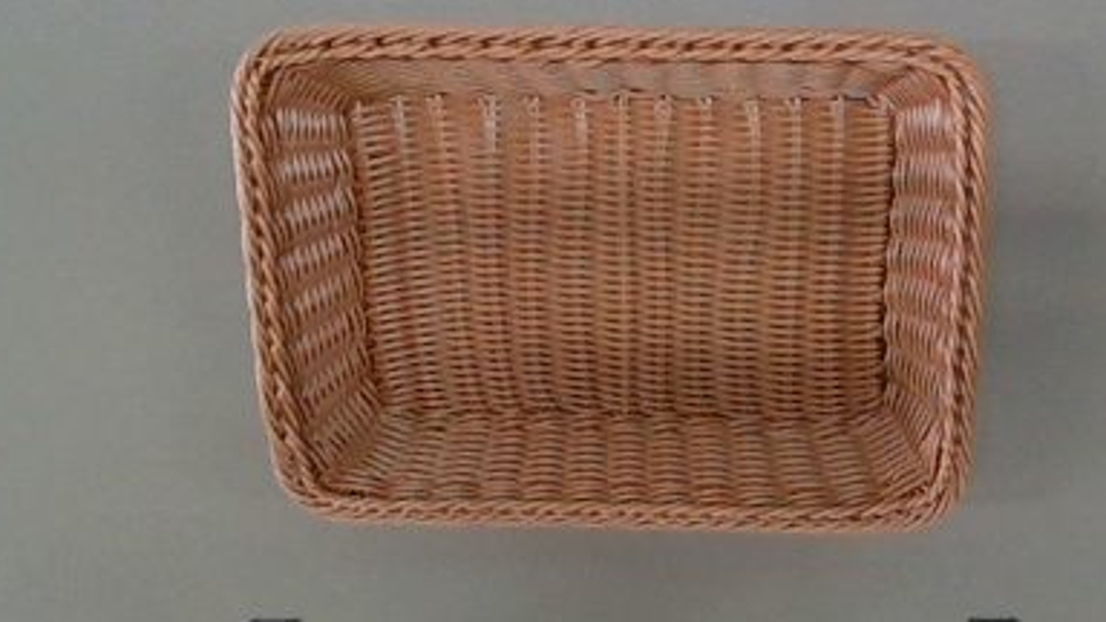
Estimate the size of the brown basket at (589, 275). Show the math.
Physical span: about 33.6 cm
Opposite edges: (248, 270), (977, 284)
Span in the image = sqrt((977 - 248)^2 + (284 - 270)^2) = 729 px
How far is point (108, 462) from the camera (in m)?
0.609
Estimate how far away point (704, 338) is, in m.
0.584
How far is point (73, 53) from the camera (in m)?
0.557
